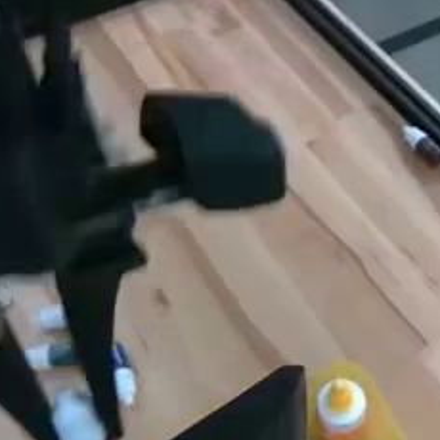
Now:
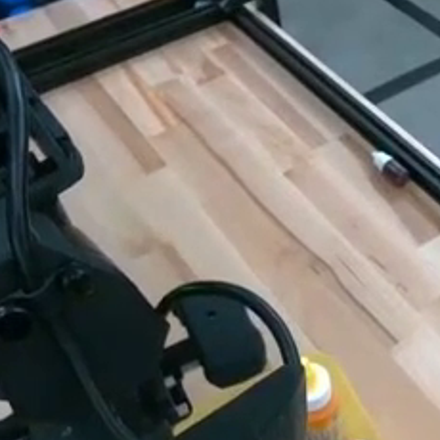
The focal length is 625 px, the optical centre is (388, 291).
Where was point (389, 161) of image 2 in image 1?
[422, 139]
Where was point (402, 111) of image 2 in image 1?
[413, 66]
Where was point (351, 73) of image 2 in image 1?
[368, 24]
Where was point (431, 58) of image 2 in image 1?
out of view
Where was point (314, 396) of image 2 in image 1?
[348, 419]
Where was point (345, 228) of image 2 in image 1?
[372, 211]
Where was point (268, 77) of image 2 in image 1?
[290, 32]
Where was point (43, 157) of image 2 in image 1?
moved
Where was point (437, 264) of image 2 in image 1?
out of view
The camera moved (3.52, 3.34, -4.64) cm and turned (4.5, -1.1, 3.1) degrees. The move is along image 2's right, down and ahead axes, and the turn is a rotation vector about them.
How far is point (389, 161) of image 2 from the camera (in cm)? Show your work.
In image 1: (422, 139)
Lens distortion: small
With the camera's turn undone = (422, 139) rotated by (-4.5, 1.1, -3.1) degrees = (427, 188)
Shift in x = 427 - 389 = 38 px
Pixels from centre = 427 - 388 = 39 px
Depth = (focal length * move right - pixels from centre * move ahead) / shift = (625 * 3.52 - 39 * (-4.64)) / 38 = (2200 - (-180.96)) / 38 = 2380.96 / 38 = 62.7 cm
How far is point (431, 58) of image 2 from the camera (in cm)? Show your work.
In image 1: out of view, so can't triangulate
Estimated depth: about 219.8 cm
